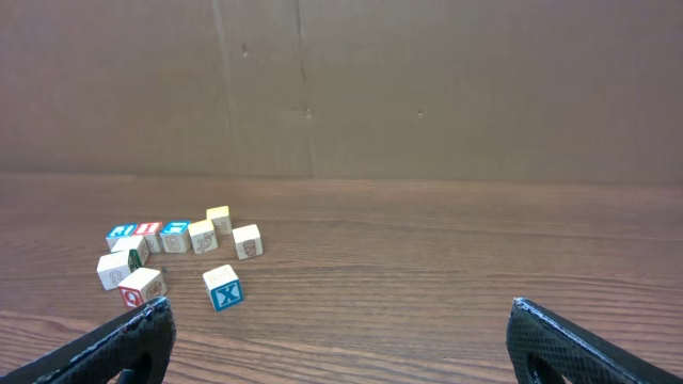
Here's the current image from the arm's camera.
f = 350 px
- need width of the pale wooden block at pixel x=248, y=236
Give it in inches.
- 1.2 inches.
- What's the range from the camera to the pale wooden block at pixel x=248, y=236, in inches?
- 16.9 inches.
